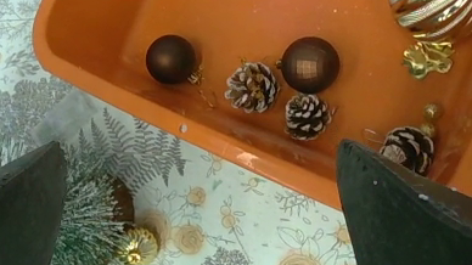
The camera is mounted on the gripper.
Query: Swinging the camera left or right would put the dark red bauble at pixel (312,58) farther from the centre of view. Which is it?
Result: left
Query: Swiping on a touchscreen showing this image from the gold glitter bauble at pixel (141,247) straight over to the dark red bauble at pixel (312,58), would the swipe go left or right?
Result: right
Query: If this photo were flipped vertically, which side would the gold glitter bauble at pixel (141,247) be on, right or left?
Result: left
